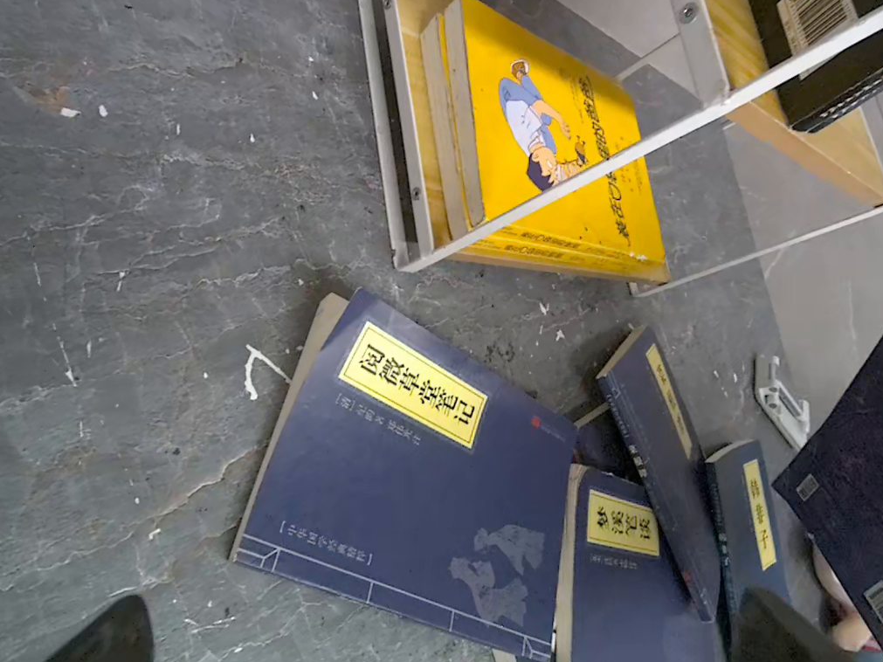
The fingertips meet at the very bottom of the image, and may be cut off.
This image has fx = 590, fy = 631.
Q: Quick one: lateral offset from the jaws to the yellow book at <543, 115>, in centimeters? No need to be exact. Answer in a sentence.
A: Laterally, the yellow book at <543, 115> lies away from the gripper tips by 7 cm to the right.
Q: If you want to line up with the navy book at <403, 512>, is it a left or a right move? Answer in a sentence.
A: The side of the gripper that the navy book at <403, 512> is on is the left.
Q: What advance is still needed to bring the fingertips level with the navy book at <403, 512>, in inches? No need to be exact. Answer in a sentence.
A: The navy book at <403, 512> lies ahead of the gripper tips, along the gripper axis, by 6 in.
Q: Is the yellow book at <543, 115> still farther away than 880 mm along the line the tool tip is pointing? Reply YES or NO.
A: NO.
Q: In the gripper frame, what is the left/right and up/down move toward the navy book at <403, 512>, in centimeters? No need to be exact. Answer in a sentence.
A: The alignment correction needed for the navy book at <403, 512> in the gripper's own frame is 2 cm to the left and 14 cm down.
